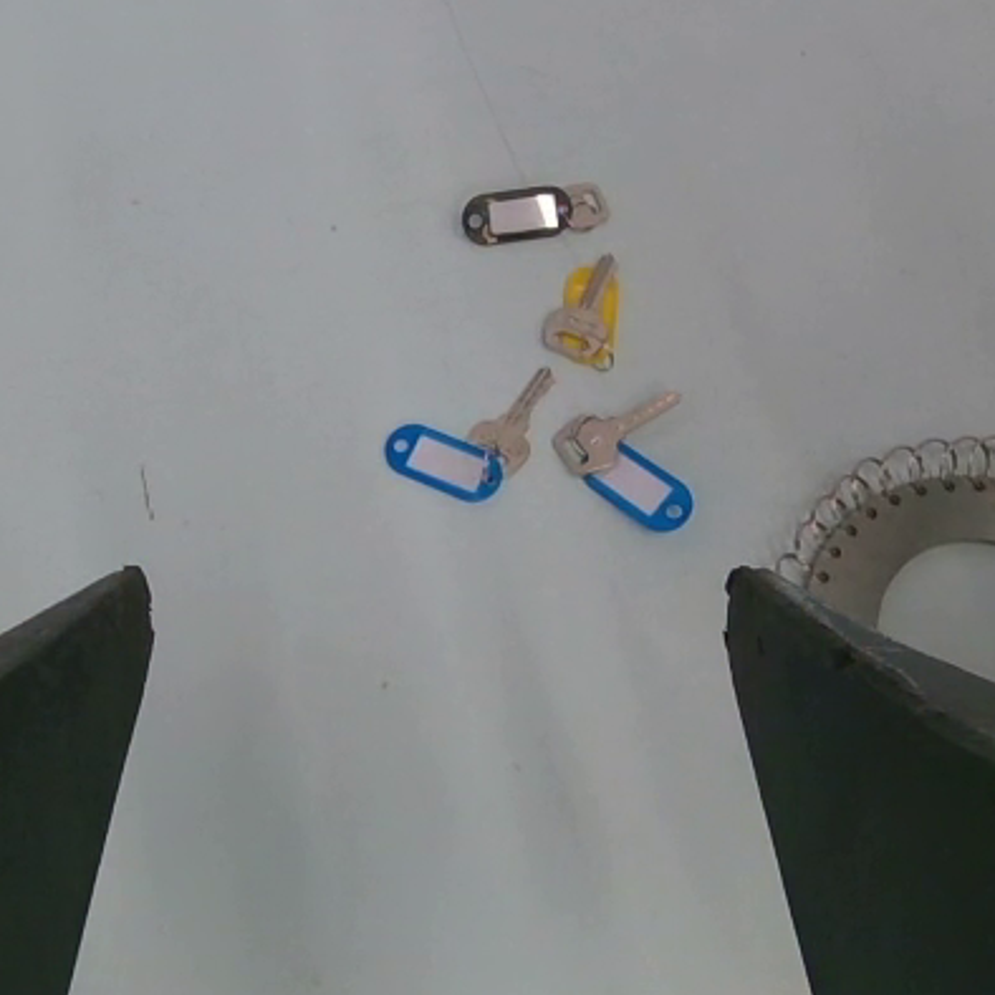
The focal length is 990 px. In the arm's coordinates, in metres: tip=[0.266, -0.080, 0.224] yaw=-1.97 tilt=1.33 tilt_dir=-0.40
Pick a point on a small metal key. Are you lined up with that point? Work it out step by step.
Small metal key: pixel (501, 433)
Where the gripper would land, going straight down: (460, 795)
Gap right in the picture ≈ 0.018 m
Gap up in the picture ≈ 0.139 m
Picture right, in the arm's axes = (cos(yaw), sin(yaw)) = (cos(-1.97), sin(-1.97)) = (-0.389, -0.921)
Picture up, in the arm's axes = (-sin(yaw), cos(yaw)) = (0.921, -0.389)
Move = gap right × picture right + gap up × picture up = 0.018 × (-0.389, -0.921) + 0.139 × (0.921, -0.389) = (0.121, -0.071) m
New position = tip + move = (0.266, -0.080) + (0.121, -0.071) = (0.387, -0.151) m
Length of the move = √(0.121² + (-0.071)²) = 0.140 m
Lined up (within 0.02 m)? 0.140 ≥ 0.02, so no
